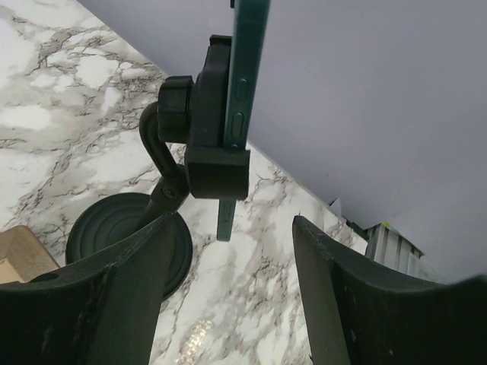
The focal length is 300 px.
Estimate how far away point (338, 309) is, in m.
0.076
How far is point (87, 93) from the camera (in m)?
0.335
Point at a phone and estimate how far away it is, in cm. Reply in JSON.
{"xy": [251, 11], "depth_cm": 6.7}
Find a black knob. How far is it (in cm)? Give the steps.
Pixel: (175, 91)
Opposite edges: (171, 141), (177, 76)
Size in the image = √((177 - 171)² + (141 - 76)²) = 65 px
Real size ≈ 2.7 cm
Depth = focal length · real size / size in the image = 300 · 2.7 / 65 = 12.5 cm
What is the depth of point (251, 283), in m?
0.329
